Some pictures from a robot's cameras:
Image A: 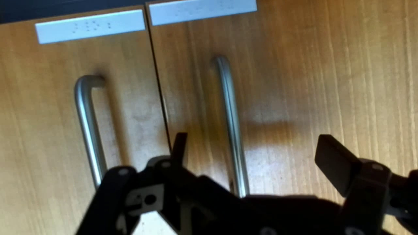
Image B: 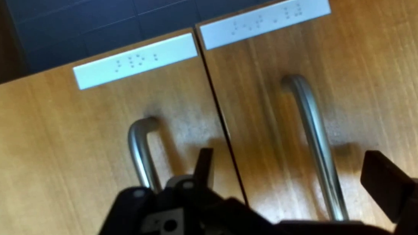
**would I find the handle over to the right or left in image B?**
Right

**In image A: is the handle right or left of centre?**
Left

